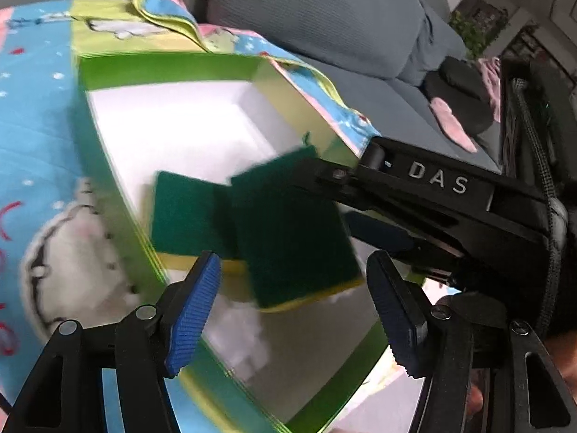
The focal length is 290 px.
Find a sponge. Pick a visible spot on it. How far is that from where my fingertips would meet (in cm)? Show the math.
Where the fingertips would meet: pixel (294, 256), depth ≈ 13.1 cm
Sponge: pixel (294, 244), depth ≈ 15.8 cm
Forward = object depth - fingertip depth = 15.8 - 13.1 = 2.7 cm
Right of the fingertips ≈ 0.0 cm
Down from the fingertips ≈ 0.0 cm
Total distance = √(forward² + right² + down²) = √(2.7² + 0.0² + 0.0²) = 2.7 cm
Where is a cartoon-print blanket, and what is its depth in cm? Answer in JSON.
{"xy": [50, 223], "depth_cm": 15.0}
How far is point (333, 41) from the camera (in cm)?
60.5
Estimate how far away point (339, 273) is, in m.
0.14
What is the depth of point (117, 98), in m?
0.21
